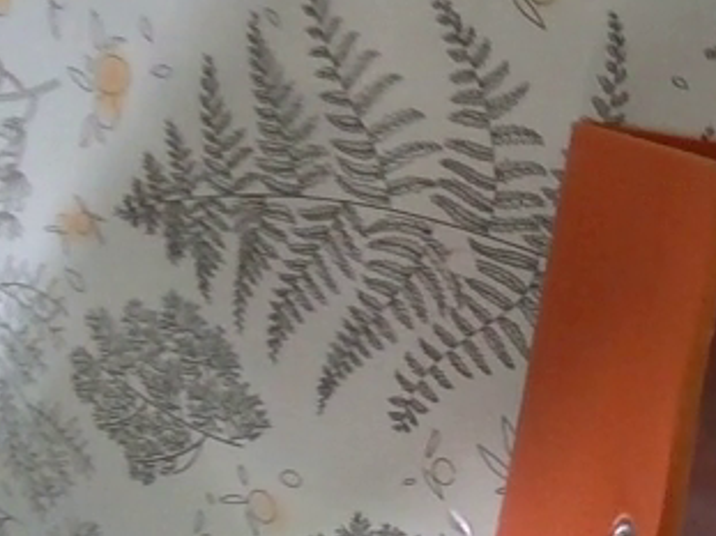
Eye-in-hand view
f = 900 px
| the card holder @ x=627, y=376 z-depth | 149mm |
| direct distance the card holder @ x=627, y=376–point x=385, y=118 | 81mm |
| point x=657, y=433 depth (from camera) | 140mm |
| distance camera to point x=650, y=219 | 146mm |
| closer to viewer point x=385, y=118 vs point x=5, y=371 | point x=385, y=118 |
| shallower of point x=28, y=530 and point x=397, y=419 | point x=397, y=419 |
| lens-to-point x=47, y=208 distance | 270mm |
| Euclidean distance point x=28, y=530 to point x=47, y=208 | 108mm |
